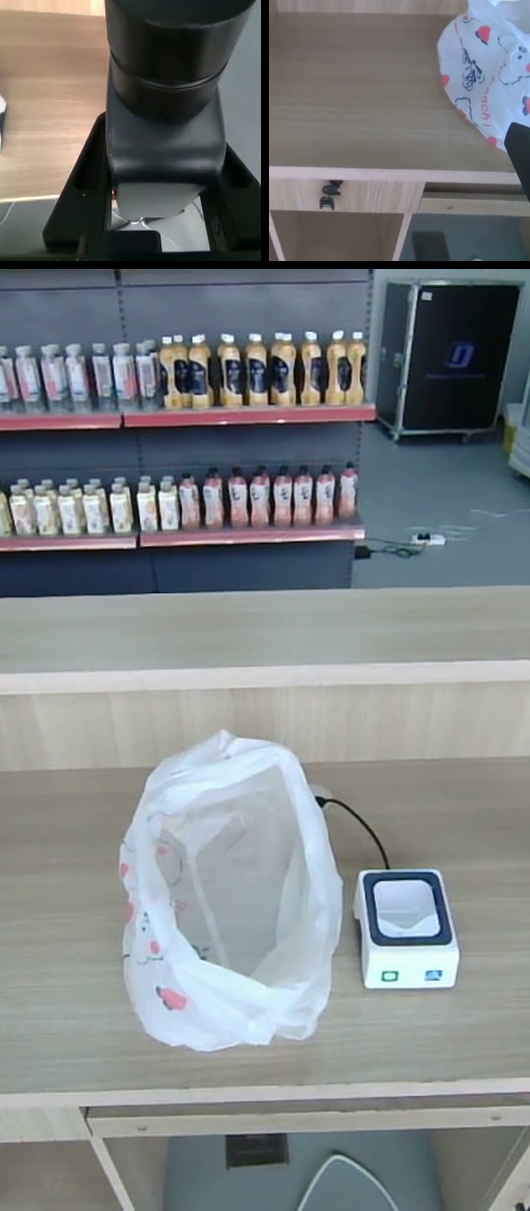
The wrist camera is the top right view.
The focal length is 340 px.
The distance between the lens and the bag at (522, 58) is 18.3 in.
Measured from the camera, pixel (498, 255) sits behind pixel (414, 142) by 23.2 in.
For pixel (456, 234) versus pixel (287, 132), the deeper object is pixel (456, 234).
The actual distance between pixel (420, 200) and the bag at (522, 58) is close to 10.3 in.
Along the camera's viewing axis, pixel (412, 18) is 30.2 in out.
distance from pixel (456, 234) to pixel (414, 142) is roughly 28.0 in
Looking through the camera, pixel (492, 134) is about 20.2 in away.
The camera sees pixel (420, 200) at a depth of 22.7 in.
